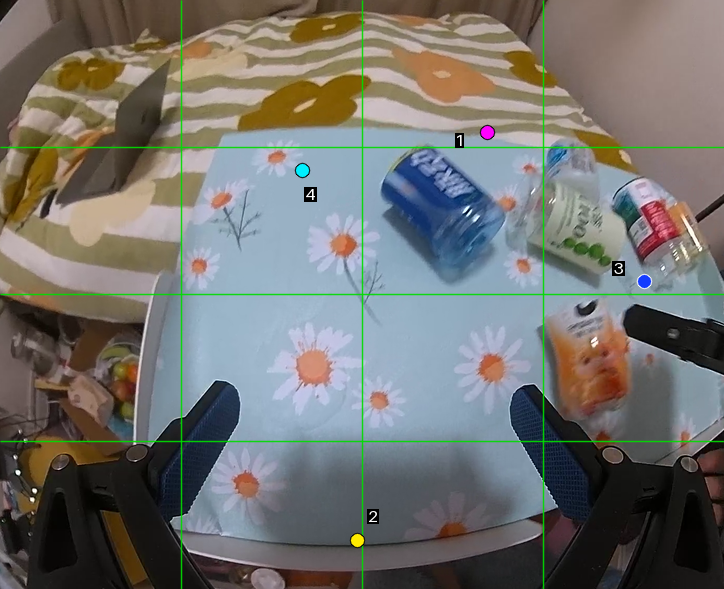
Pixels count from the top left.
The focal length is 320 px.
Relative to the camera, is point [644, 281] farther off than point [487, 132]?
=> No.
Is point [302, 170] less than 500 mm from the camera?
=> Yes.
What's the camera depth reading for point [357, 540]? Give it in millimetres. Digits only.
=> 171
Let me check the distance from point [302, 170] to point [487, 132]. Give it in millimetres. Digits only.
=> 427
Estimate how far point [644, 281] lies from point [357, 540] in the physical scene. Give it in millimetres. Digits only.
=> 393
